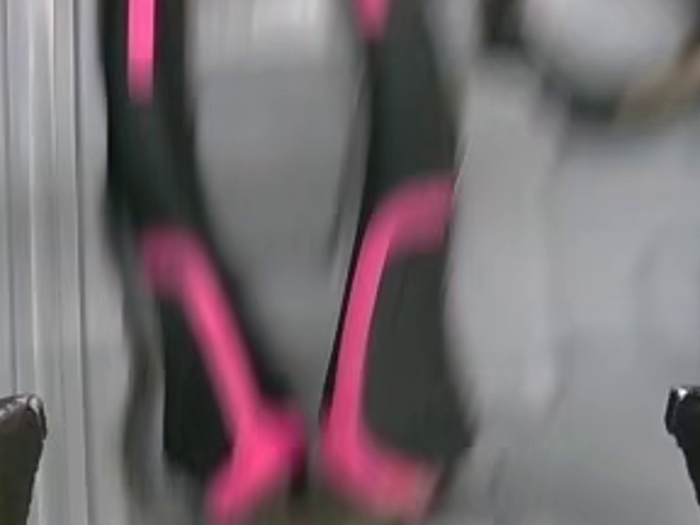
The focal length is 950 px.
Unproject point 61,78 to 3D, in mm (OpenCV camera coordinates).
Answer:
(-50, -32, 163)

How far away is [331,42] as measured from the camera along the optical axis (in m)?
0.170

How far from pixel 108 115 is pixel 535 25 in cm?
7.4

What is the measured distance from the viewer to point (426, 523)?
0.154 m

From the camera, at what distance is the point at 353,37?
0.170 m

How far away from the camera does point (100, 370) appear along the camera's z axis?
15.4cm

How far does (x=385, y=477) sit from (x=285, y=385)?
0.87 inches

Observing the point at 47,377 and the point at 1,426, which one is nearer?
the point at 1,426

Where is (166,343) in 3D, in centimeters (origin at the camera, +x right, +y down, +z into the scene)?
(-3.0, 1.3, 15.1)

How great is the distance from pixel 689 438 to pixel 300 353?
7.2 centimetres

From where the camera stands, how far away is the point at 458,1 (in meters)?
0.171

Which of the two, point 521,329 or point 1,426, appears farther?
point 521,329

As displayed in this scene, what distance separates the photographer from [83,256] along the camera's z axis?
0.157 meters

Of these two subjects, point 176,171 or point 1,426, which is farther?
point 176,171

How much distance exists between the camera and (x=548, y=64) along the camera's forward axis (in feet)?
0.551

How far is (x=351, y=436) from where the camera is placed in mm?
144

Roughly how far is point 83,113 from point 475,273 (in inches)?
2.83

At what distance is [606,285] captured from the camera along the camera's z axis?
16.1 centimetres

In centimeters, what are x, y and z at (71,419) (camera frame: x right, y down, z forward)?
(-4.6, 2.6, 15.1)

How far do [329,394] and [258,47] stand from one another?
6.3 cm

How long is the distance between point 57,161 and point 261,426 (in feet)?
0.188
